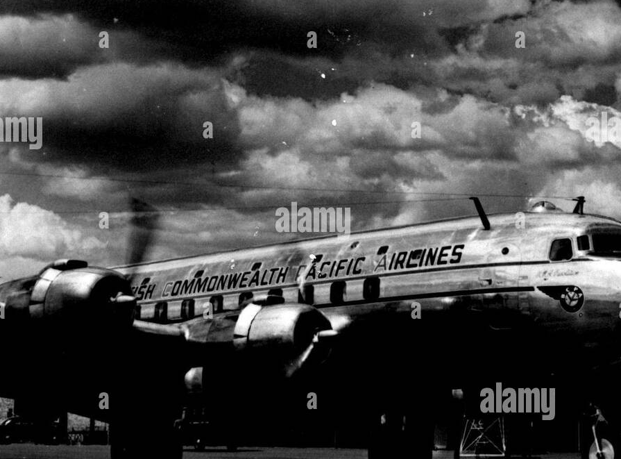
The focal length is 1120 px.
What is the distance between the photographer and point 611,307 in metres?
19.2

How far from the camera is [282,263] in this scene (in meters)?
23.9

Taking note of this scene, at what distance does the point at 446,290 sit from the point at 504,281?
1.10 meters

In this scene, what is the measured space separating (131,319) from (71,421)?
48.3m

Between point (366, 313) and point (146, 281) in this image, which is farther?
point (146, 281)

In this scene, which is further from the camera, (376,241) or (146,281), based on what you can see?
(146,281)

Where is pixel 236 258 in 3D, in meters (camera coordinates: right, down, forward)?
(-1.66, 0.66, 25.20)

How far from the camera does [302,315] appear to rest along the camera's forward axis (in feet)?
66.7

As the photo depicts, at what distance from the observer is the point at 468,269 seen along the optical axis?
20639 mm

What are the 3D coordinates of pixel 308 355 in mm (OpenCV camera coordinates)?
(-38, 2289, 20346)

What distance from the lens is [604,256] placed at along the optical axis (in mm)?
19842

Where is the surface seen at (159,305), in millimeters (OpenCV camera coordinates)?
(-3575, 1788, 26429)

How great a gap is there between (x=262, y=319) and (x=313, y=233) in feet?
11.0

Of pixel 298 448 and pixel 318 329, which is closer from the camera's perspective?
pixel 318 329

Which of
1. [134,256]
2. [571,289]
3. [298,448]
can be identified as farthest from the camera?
[298,448]

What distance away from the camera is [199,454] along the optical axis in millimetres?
41247

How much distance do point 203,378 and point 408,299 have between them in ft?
13.5

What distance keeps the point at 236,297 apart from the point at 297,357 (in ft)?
14.8

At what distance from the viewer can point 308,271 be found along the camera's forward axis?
23.2 m

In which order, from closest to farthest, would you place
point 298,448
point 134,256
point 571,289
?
1. point 571,289
2. point 134,256
3. point 298,448

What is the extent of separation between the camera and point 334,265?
22.8 m

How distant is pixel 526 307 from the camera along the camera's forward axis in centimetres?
2006

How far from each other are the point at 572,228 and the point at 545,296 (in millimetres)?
1382
